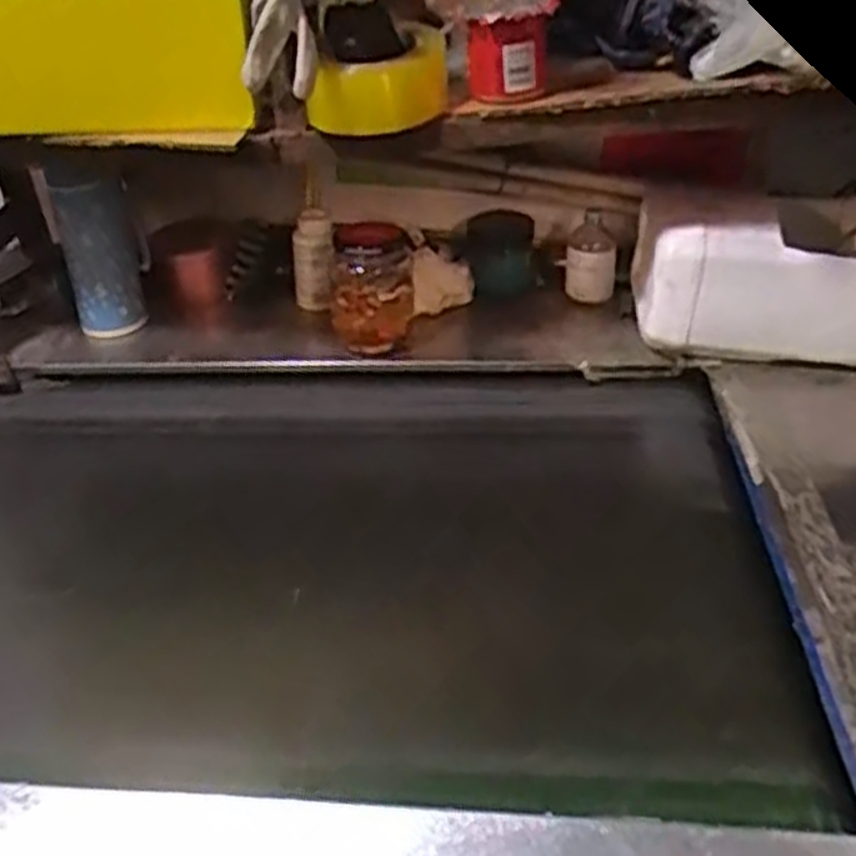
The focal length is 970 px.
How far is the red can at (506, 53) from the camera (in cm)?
77.1
